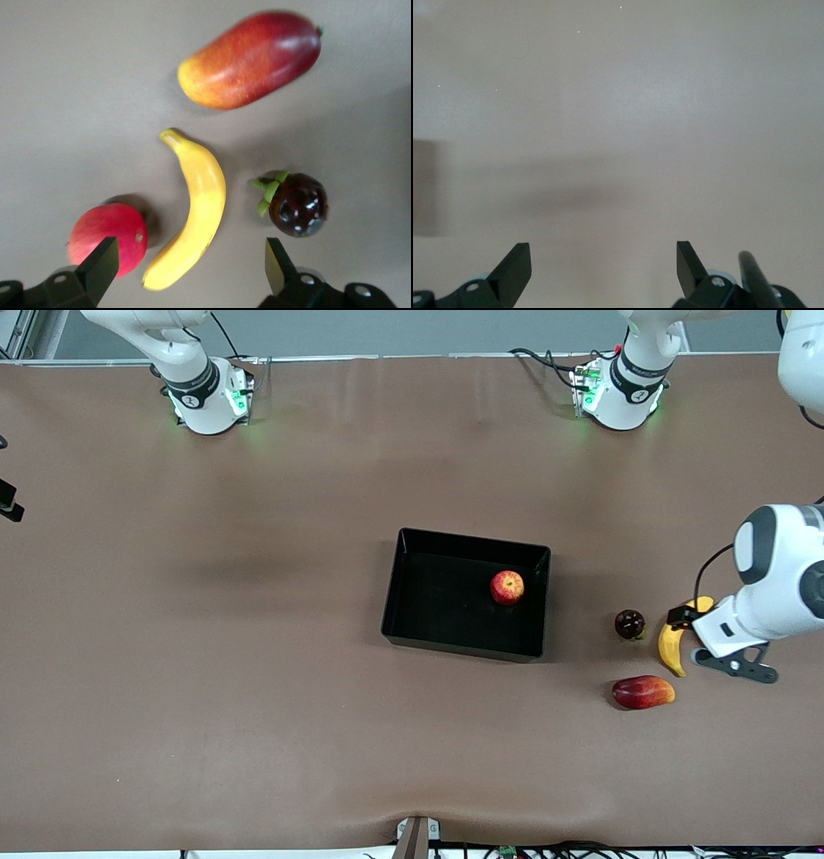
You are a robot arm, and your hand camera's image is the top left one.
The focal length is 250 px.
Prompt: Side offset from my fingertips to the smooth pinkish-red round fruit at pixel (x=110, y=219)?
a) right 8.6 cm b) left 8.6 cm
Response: b) left 8.6 cm

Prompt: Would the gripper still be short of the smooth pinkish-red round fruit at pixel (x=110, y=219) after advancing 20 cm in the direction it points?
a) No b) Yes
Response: a) No

